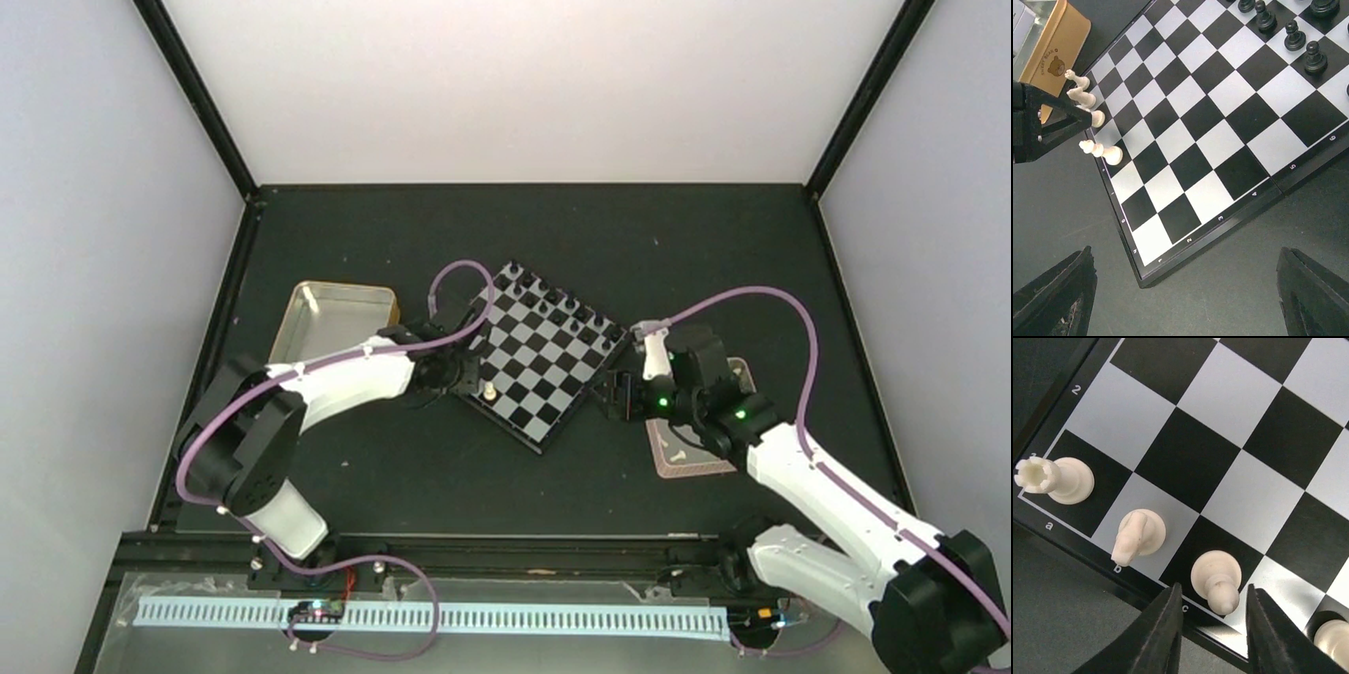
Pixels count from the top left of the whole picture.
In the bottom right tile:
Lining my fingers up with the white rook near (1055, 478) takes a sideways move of 49 mm left.
